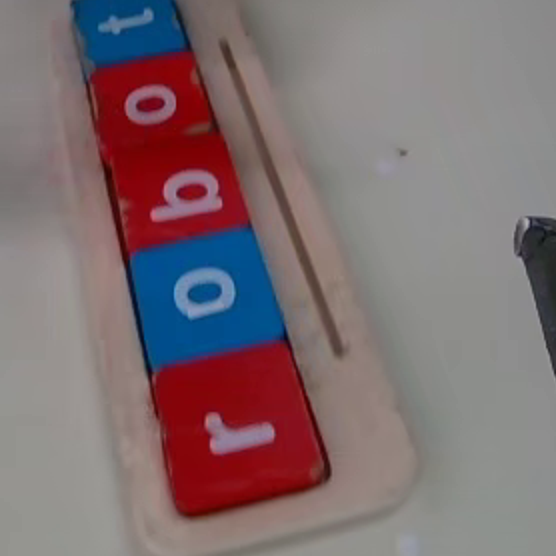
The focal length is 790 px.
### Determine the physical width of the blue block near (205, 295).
about 0.030 metres

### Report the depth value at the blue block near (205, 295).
about 0.174 metres

